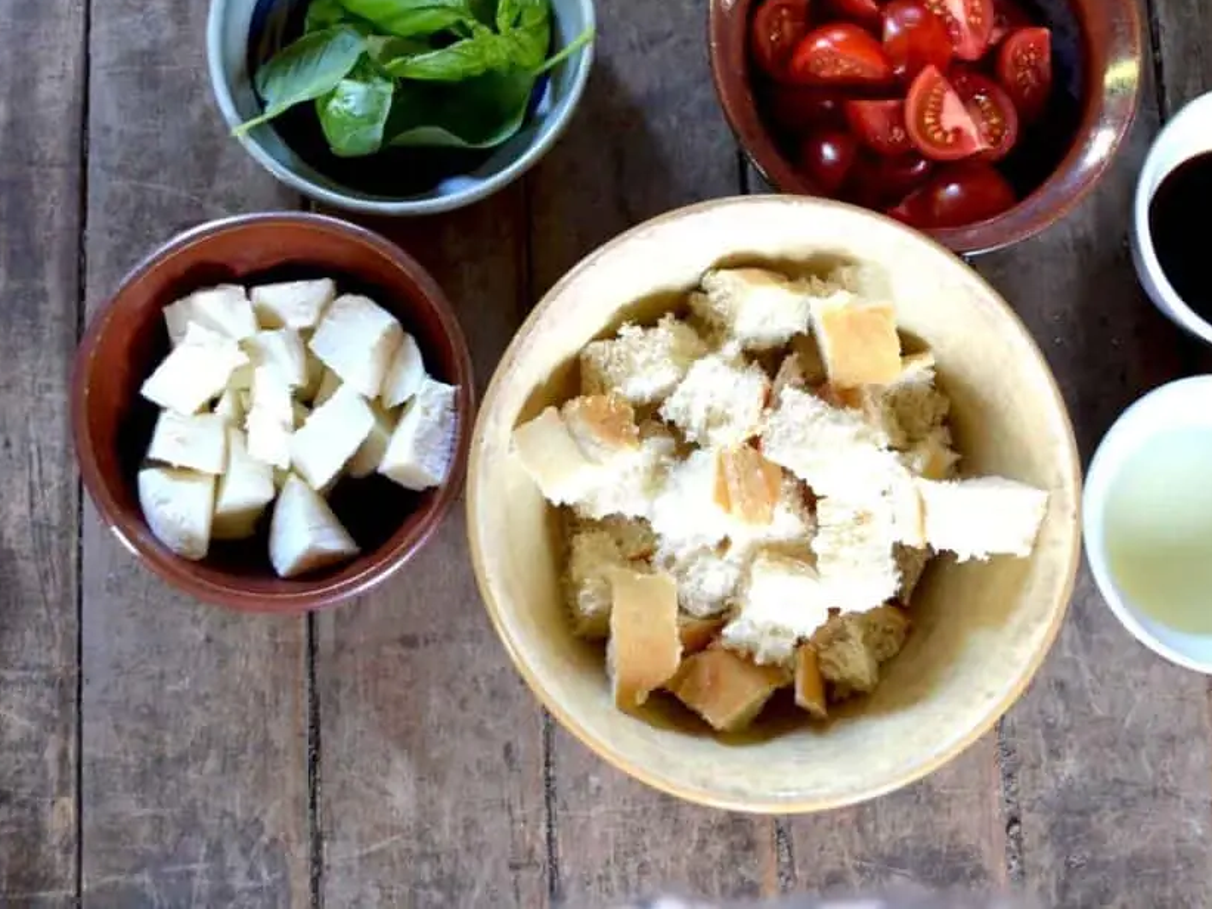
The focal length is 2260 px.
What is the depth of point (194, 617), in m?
0.870
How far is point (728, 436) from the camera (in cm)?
77.0
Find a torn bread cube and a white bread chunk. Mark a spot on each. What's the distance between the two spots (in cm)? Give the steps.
Torn bread cube: pixel (642, 635), depth ~ 75.6 cm
White bread chunk: pixel (982, 515), depth ~ 75.3 cm
Gap across the image ~ 12.0 cm
Depth gap = 75.6 - 75.3 = 0.3 cm
Straight-line distance = sqrt(gap across the image**2 + depth gap**2) = sqrt(12.0**2 + 0.3**2) = 12.0 cm
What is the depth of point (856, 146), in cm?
83.7
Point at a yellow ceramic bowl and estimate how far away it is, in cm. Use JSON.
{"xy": [951, 596], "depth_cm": 79.3}
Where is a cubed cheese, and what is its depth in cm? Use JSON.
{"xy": [422, 439], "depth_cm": 80.2}
